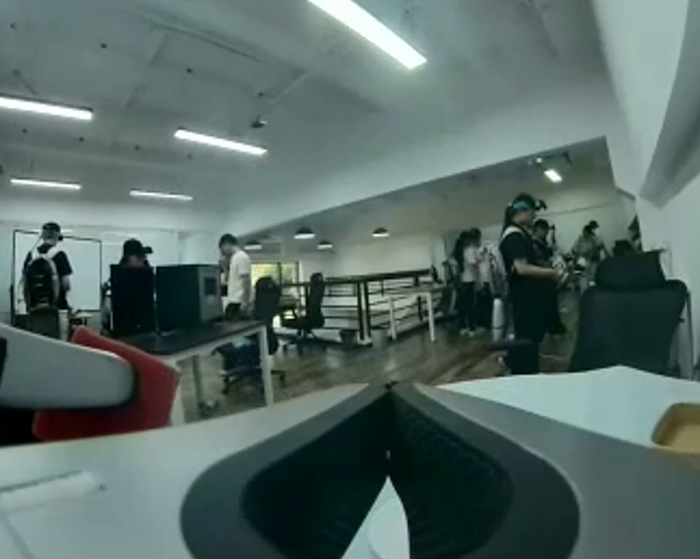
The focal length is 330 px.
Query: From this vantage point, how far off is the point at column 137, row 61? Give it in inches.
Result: approx. 114.6 in
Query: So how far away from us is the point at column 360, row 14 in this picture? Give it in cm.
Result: approx. 177.8 cm
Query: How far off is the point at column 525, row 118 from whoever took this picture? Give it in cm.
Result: approx. 275.3 cm
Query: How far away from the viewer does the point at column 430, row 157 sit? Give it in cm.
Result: approx. 357.2 cm
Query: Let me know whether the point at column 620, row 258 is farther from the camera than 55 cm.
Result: yes
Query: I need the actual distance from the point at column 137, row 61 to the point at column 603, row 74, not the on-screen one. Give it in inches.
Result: approx. 191.9 in
